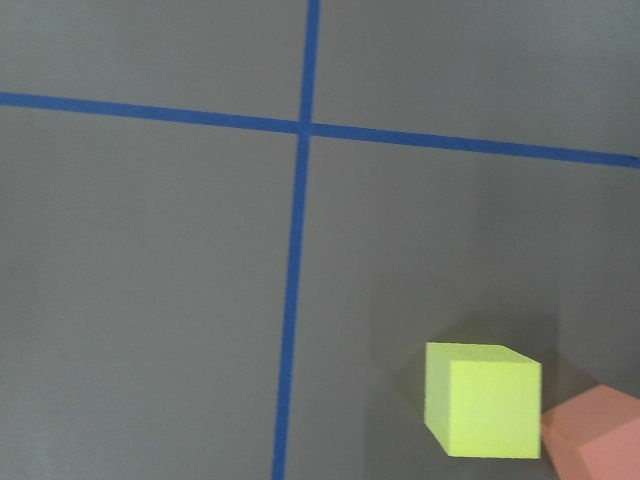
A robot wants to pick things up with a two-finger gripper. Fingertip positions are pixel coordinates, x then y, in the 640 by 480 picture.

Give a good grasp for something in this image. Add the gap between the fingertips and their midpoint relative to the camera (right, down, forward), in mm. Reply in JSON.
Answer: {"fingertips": [[416, 384], [541, 408]], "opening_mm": 88, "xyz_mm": [110, 107, 320]}

